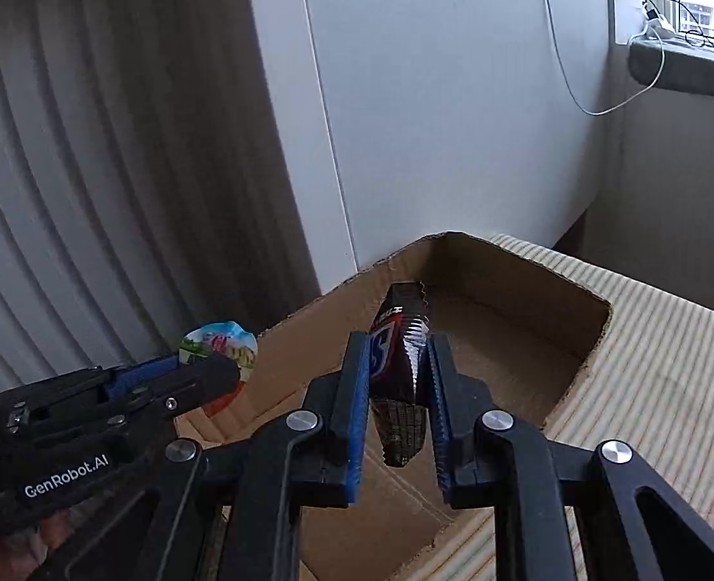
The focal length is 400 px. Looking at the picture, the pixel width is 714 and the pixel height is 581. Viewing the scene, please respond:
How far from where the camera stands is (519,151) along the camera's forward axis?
40.7cm

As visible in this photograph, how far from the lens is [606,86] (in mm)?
527

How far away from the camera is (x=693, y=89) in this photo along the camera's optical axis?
40.8cm

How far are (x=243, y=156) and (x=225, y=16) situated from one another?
105mm

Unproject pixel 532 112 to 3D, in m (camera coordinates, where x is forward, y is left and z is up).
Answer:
(0.395, -0.204, 0.206)

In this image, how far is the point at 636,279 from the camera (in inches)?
27.25

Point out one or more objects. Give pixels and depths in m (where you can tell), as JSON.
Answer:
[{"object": "white cabinet", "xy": [423, 64], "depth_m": 0.264}, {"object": "window sill", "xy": [711, 64]}, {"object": "striped bed", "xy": [698, 365], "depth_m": 0.222}, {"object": "box", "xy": [558, 314], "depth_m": 0.263}]

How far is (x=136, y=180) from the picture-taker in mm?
290

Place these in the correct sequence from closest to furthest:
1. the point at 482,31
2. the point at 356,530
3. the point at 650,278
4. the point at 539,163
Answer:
the point at 356,530
the point at 482,31
the point at 539,163
the point at 650,278

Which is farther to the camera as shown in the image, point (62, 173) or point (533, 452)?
point (62, 173)

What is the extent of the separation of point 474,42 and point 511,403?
0.302m

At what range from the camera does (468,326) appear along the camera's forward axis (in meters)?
0.314

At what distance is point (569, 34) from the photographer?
38.8 centimetres

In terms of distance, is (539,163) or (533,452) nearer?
(533,452)

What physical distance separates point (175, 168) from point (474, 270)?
0.893ft

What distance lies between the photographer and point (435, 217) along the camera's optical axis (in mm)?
350

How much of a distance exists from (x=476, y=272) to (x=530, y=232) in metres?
0.246

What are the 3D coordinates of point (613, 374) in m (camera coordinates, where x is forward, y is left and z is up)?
(0.247, -0.189, -0.069)
